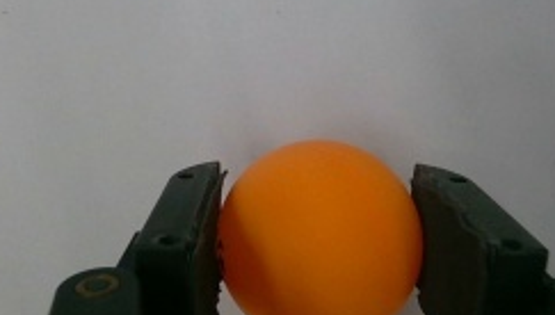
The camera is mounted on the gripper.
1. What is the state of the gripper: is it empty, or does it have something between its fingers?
The gripper has an object between its two fingers.
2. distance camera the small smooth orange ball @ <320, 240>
Roughly 69mm.
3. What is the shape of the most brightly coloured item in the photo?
Round, like a sphere
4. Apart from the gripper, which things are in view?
An orange ball on a pale, plain background
